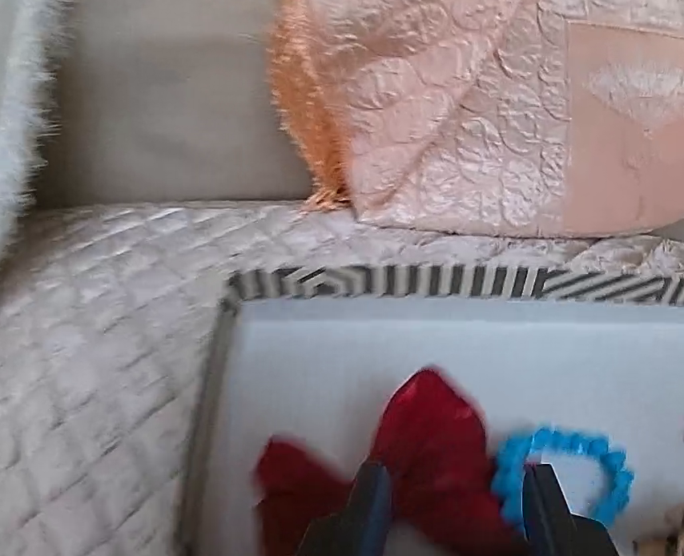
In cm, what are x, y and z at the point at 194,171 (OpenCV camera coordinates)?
(-11.7, -8.4, 37.0)

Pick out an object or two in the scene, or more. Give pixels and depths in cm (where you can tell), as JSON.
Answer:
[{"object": "peach fringed throw", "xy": [580, 39], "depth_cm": 24.0}, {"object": "blue beaded bracelet", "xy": [569, 472]}, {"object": "quilted cream bed cover", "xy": [20, 399]}, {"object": "red bow", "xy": [428, 448], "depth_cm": 15.9}]

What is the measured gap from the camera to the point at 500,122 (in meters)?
0.281

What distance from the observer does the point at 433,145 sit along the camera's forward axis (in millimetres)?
296

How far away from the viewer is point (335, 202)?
0.340 m

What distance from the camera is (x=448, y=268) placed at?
224mm

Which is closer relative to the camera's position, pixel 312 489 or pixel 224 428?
pixel 312 489

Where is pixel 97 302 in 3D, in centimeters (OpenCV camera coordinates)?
(-15.5, 0.9, 28.5)

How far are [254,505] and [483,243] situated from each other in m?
0.206

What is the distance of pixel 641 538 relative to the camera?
140 millimetres

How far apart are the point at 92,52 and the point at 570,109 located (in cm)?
33.3

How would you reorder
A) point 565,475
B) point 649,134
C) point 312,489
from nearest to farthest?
point 312,489 < point 565,475 < point 649,134

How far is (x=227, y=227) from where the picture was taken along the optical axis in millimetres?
340

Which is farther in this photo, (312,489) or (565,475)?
(565,475)

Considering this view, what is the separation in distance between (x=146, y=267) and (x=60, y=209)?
0.161 m

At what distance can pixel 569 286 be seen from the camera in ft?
0.736

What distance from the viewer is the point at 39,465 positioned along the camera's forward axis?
204 mm

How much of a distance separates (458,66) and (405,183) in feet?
0.278
